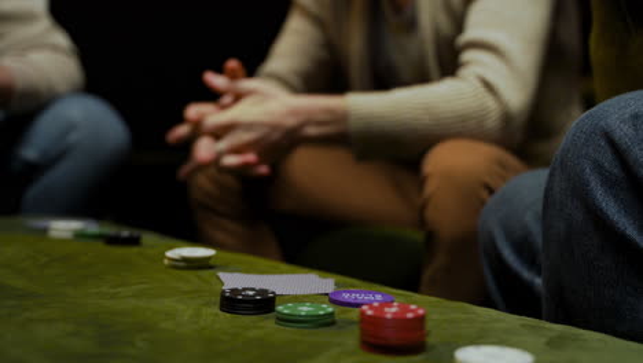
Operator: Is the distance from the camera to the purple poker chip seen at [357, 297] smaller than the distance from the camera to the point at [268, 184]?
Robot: Yep
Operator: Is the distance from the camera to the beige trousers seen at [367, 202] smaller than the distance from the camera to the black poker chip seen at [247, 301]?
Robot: Nope
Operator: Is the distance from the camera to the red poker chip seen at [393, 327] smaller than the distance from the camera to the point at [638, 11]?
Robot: Yep
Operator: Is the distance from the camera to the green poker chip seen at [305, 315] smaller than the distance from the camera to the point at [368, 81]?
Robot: Yep
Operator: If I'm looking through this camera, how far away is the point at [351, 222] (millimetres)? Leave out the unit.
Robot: 1513
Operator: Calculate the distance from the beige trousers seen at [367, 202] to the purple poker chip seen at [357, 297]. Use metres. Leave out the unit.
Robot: 0.633
